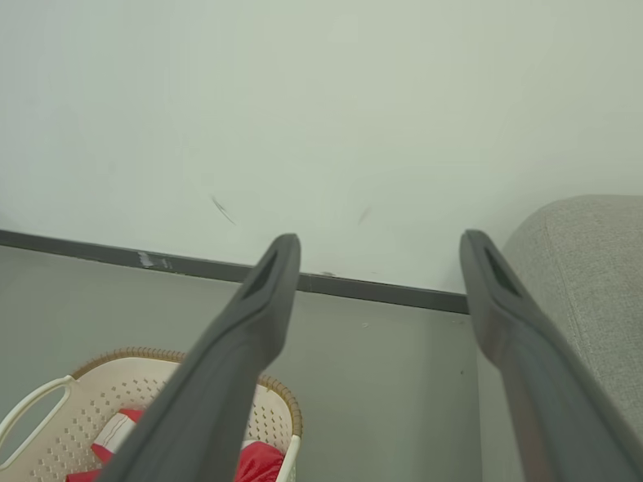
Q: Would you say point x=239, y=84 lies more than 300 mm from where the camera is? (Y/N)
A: Y
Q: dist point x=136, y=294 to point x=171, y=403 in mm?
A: About 830 mm
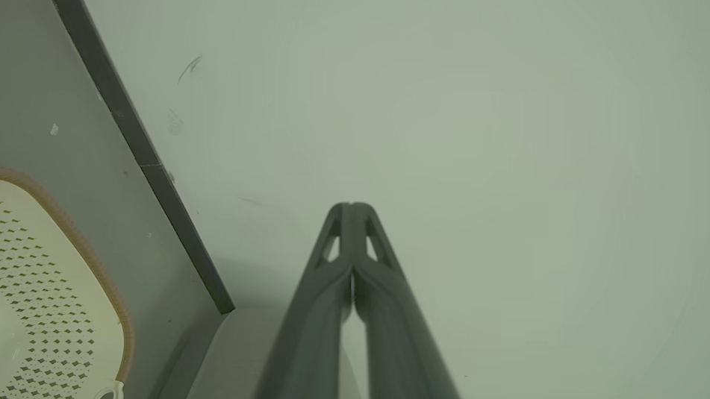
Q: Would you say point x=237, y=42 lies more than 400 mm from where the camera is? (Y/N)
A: Y
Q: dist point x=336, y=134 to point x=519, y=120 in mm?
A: About 277 mm
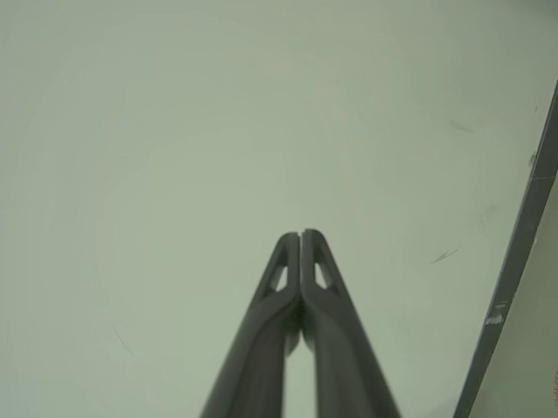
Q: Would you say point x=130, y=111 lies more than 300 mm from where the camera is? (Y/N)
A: Y
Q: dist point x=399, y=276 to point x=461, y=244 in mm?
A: About 124 mm
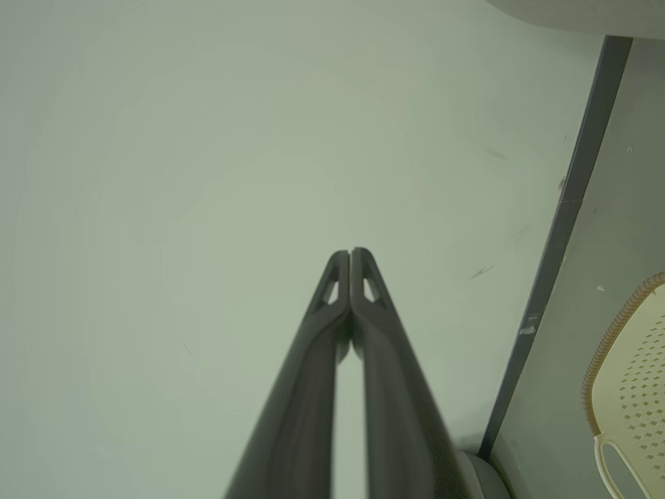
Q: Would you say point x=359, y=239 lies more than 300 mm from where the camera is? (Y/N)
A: Y
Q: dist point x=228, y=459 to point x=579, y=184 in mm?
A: About 1151 mm
